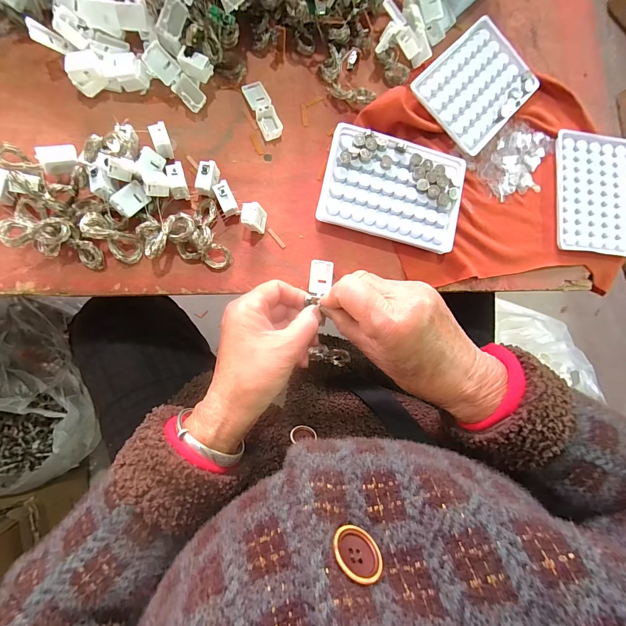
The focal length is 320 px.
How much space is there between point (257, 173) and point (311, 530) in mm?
279

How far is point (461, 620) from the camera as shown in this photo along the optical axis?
5.36 inches

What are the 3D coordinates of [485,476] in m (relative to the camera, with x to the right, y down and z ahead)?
(0.112, 0.107, 0.217)

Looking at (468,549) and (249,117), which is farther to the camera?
(249,117)

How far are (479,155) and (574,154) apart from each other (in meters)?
0.11

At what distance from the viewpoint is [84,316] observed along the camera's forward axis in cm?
36.5

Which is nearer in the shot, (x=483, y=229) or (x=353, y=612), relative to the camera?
(x=353, y=612)

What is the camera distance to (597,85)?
0.38 m

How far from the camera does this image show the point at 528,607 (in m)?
0.14

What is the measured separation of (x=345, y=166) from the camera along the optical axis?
298 mm

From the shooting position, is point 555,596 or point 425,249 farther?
point 425,249

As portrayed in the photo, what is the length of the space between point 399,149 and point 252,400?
26.1 cm

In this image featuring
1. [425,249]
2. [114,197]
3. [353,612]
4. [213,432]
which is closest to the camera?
[353,612]

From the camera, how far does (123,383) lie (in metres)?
0.34

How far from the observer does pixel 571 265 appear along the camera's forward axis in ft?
1.15

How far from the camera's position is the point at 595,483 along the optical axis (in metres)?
0.23

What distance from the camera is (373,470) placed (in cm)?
18.3

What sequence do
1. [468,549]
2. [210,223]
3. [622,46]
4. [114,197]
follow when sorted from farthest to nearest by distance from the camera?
[622,46] → [210,223] → [114,197] → [468,549]

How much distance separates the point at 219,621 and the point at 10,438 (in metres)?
0.76

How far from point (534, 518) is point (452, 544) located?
42 millimetres

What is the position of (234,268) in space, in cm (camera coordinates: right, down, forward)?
(-7.1, -4.0, 28.5)

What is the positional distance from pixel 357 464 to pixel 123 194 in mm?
262

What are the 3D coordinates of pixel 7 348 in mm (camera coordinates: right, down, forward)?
(-510, 59, 515)
